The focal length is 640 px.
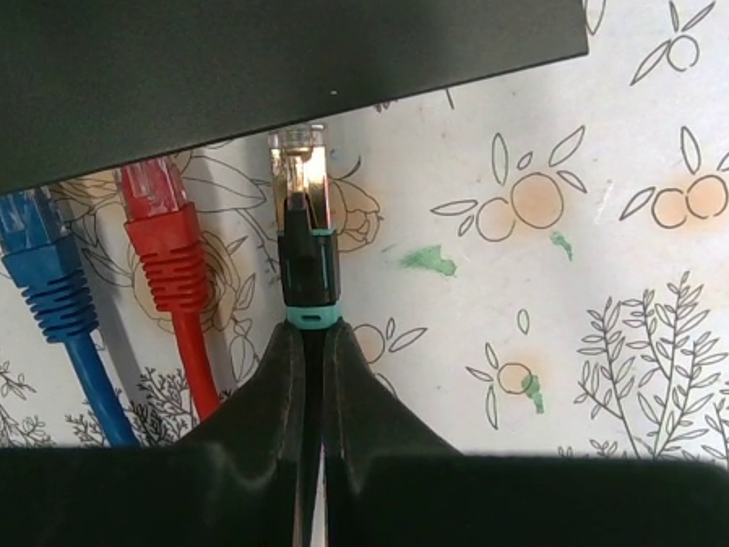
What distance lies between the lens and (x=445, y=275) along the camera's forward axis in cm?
14.8

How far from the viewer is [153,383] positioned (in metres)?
0.156

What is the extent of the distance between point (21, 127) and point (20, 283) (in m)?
0.035

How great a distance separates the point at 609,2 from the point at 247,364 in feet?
0.370

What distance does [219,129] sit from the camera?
114 millimetres

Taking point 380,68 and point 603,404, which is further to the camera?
point 603,404

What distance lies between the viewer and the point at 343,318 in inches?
5.95

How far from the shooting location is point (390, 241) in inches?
5.74

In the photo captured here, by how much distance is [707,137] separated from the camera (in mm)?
139

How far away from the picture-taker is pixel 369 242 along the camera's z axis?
146 mm

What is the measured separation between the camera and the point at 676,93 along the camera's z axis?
0.448 feet

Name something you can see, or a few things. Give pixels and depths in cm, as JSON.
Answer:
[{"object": "red plug", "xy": [164, 241], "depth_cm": 13.0}, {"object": "blue plug", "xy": [46, 255], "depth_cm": 13.1}]

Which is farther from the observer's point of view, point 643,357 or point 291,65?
point 643,357

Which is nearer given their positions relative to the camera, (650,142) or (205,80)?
(205,80)

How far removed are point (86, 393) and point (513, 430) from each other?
0.335 feet

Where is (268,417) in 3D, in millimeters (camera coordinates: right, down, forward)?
(-13, 20, 89)

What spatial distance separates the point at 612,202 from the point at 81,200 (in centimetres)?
12.0

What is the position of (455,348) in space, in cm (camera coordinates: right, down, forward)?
(2.1, 1.8, 15.3)
